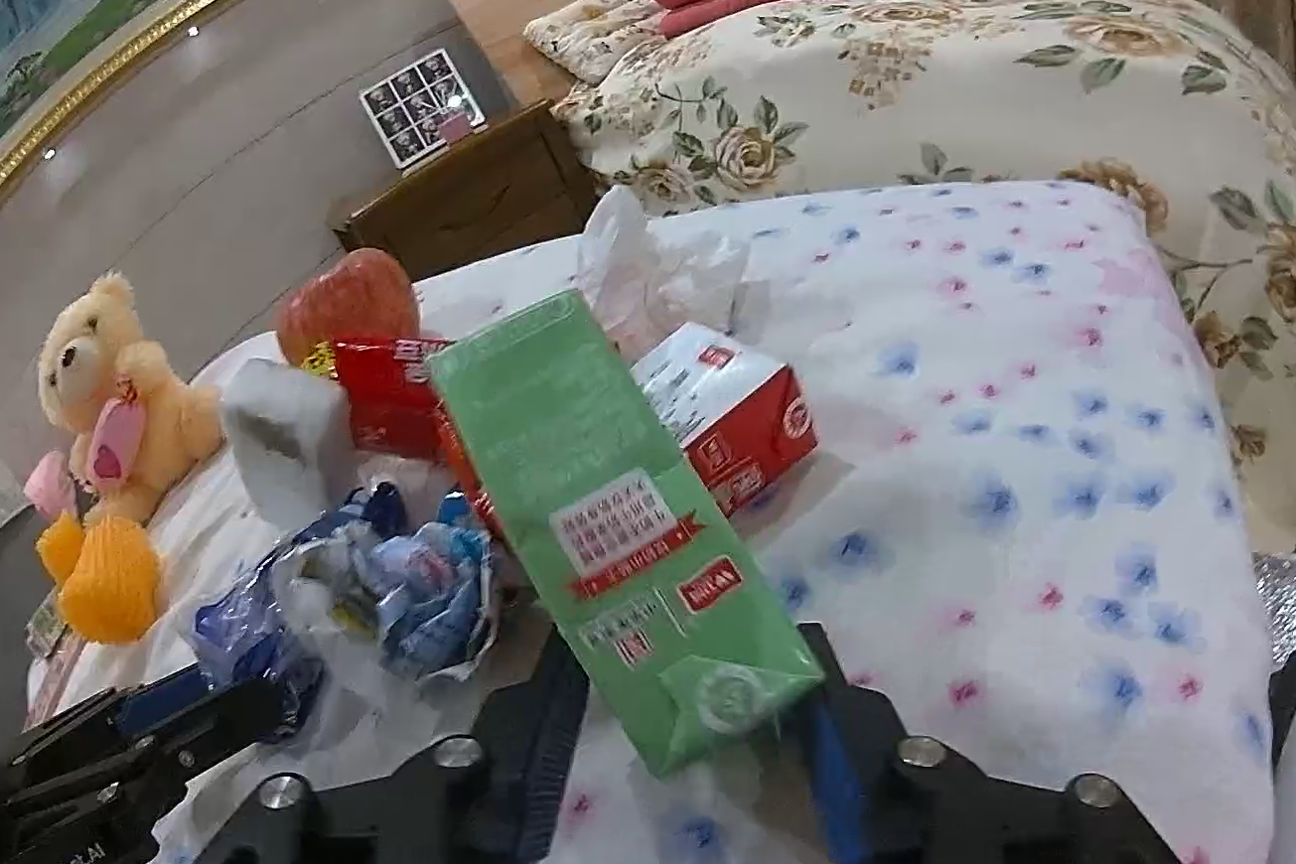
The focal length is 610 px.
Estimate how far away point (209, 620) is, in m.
0.158
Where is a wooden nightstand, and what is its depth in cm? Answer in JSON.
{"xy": [511, 185], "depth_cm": 120.7}
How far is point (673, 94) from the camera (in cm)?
100.1
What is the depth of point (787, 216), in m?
0.290
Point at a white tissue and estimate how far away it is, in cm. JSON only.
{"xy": [645, 288], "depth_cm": 20.1}
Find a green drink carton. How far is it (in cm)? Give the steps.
Location: (660, 602)
Endpoints: (532, 580), (697, 476)
Apparent span = sqrt((697 - 532)^2 + (580 - 476)^2) = 195 px
Physical span ≈ 3.4 cm
Distance from the camera = focal length * physical span / apparent span = 610 * 3.4 / 195 = 10.6 cm
